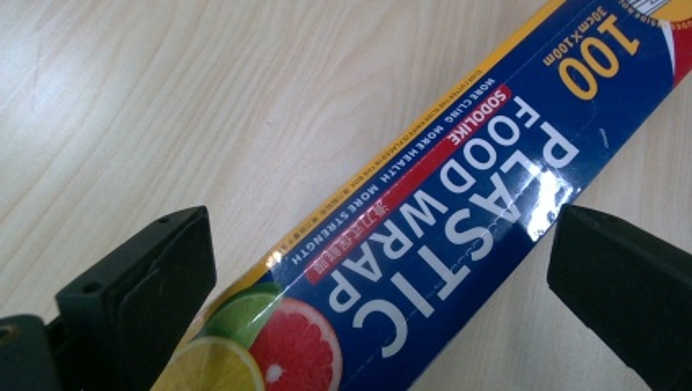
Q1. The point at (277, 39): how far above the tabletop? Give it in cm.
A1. Its height is 0.0 centimeters.

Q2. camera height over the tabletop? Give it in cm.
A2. It's 15.0 centimeters up.

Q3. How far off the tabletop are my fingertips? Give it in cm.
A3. The tips are 4.0 centimeters up.

